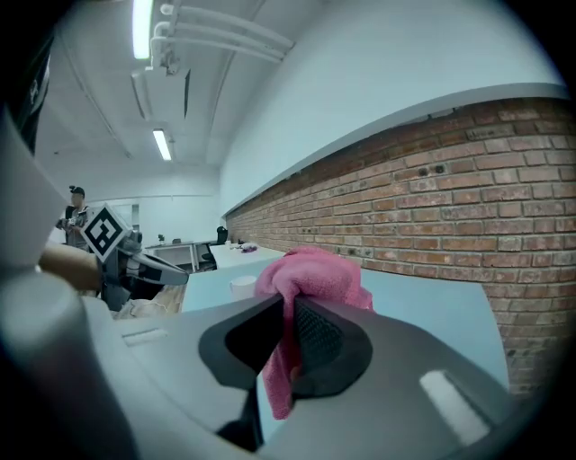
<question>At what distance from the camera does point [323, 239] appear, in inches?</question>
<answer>34.0</answer>
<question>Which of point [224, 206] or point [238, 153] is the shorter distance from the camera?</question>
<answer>point [238, 153]</answer>
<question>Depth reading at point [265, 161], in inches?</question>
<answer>46.4</answer>
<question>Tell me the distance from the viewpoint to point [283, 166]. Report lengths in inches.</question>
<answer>37.6</answer>
